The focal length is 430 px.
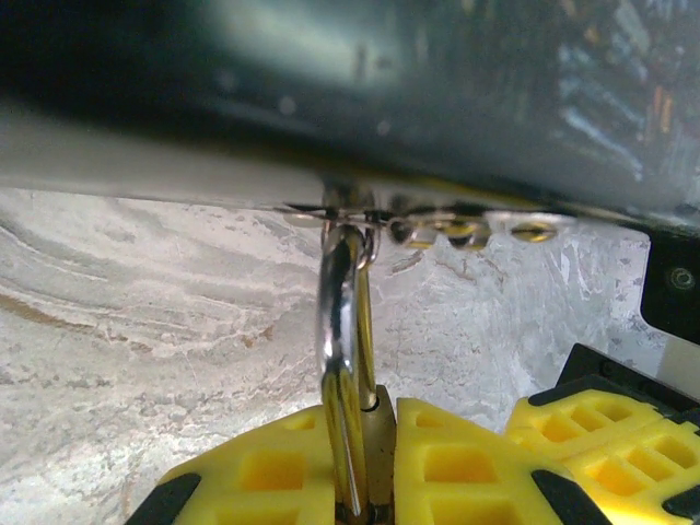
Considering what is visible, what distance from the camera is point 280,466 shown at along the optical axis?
0.229 feet

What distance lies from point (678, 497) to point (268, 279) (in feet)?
0.390

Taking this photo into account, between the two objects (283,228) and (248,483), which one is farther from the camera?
(283,228)

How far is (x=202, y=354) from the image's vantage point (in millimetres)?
118

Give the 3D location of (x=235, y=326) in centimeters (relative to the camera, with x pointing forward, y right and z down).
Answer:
(12.5, -3.5, 1.8)

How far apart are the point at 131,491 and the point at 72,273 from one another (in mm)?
57

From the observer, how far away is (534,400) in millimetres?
137

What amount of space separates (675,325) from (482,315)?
111mm

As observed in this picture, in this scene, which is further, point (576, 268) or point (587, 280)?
point (587, 280)

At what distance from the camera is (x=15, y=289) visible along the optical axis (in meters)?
0.085

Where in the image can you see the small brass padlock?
(378, 448)

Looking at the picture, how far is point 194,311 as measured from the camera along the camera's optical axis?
0.115 m

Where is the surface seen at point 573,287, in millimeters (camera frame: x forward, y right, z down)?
(393, 201, 22)

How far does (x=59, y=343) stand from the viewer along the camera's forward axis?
0.301 ft

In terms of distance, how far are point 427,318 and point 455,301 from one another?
1.11 inches

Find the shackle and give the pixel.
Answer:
(335, 317)

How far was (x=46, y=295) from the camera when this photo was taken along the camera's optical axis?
0.089 metres

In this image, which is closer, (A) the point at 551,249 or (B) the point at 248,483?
(B) the point at 248,483

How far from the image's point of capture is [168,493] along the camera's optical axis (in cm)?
5.8
